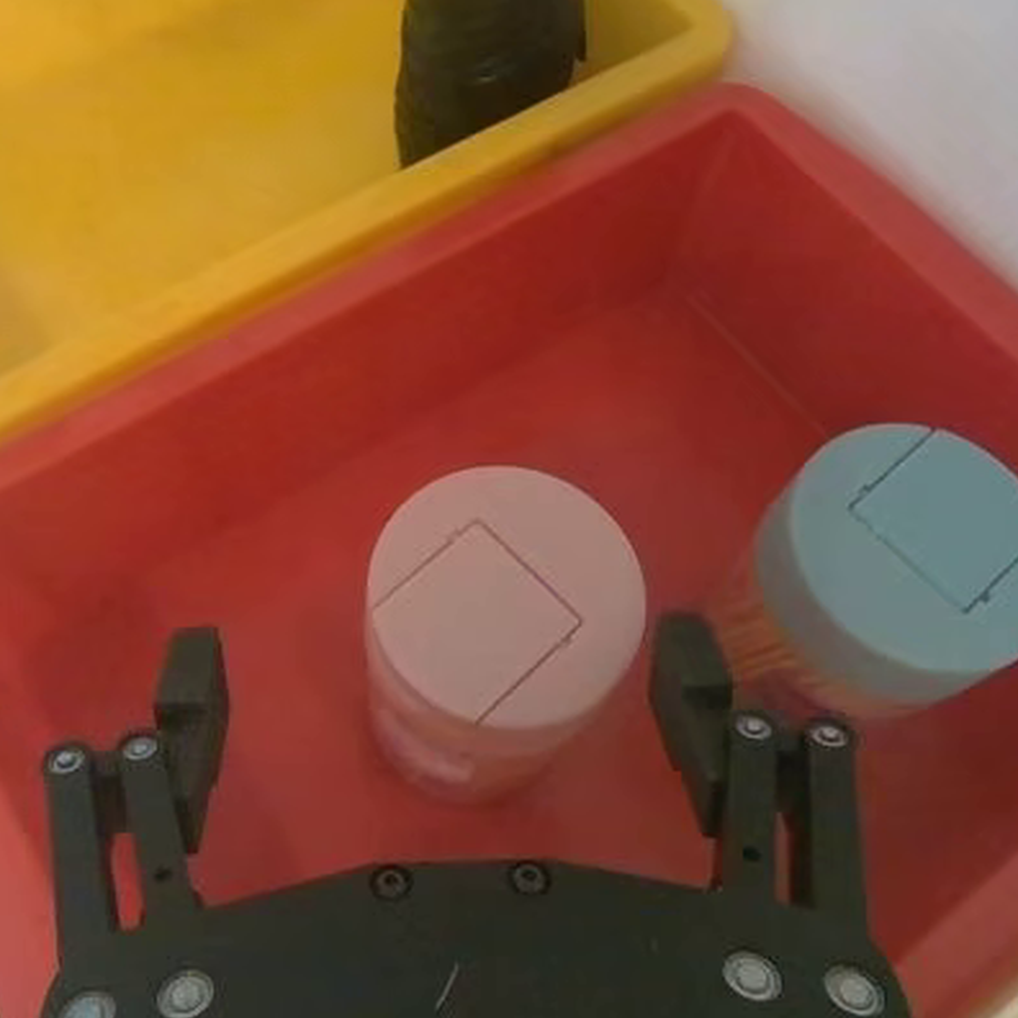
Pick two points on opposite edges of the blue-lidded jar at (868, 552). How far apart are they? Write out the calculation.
Actual span ≈ 4.9 cm
Edges: (817, 450), (942, 698)
Span in pixels = √((942 − 817)² + (698 − 450)²) = 278 px
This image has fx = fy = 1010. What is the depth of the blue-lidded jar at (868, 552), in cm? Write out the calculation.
Depth = focal length × actual span / span in pixels = 1010 × 4.9 / 278 = 17.8 cm
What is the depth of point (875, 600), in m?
0.175
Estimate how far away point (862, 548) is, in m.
0.179
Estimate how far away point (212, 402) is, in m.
0.219
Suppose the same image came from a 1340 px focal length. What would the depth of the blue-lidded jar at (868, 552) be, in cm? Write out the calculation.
Depth = focal length × actual span / span in pixels = 1340 × 4.9 / 278 = 23.6 cm
